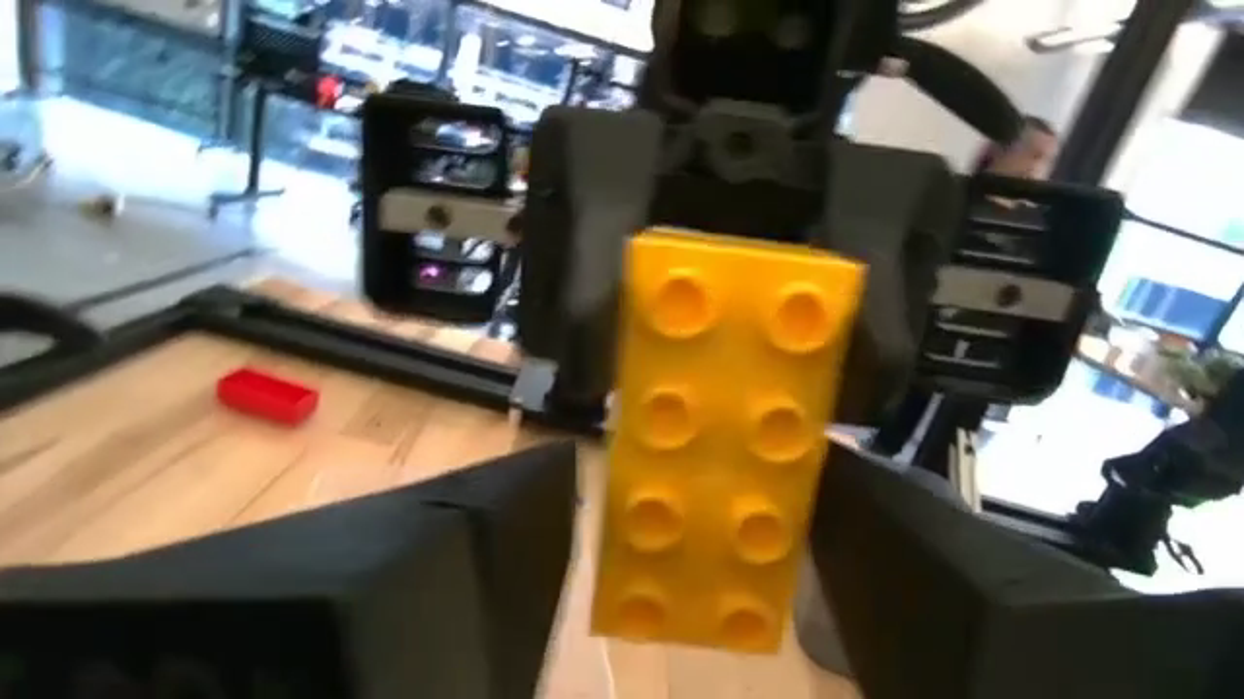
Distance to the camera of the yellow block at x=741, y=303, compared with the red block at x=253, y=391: closer.
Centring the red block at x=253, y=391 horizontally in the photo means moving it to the right.
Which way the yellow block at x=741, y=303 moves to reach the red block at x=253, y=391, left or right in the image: left.
